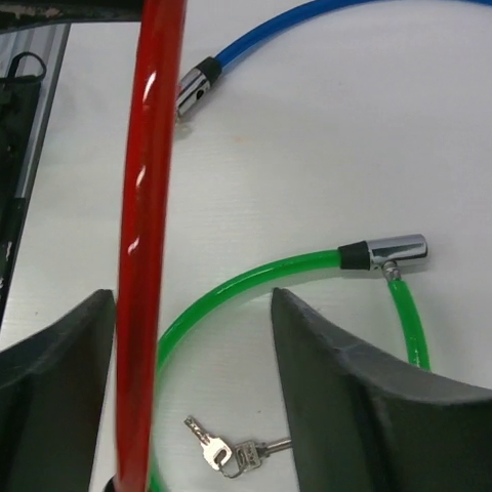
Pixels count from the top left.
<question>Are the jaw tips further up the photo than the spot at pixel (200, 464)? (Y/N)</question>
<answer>Y</answer>
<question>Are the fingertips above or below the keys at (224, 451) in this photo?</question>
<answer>above</answer>
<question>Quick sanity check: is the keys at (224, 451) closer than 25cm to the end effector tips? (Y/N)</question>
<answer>Y</answer>
